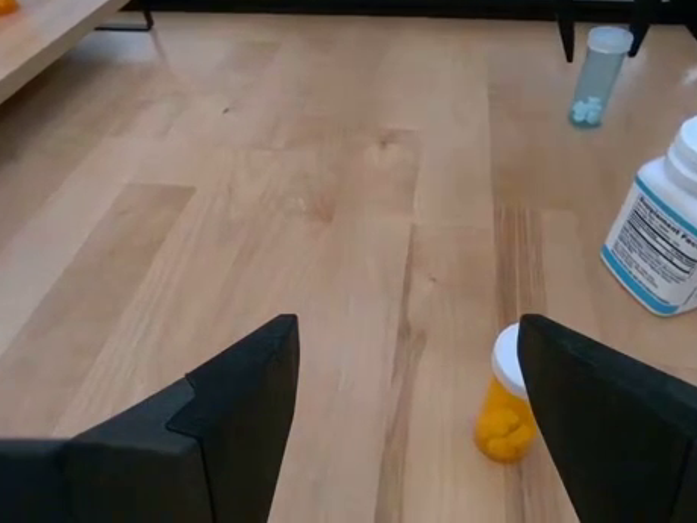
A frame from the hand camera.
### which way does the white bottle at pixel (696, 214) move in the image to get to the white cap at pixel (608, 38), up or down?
up

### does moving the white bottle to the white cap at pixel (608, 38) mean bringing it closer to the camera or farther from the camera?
farther

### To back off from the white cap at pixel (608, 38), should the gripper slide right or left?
left

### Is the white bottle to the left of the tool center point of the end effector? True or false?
false

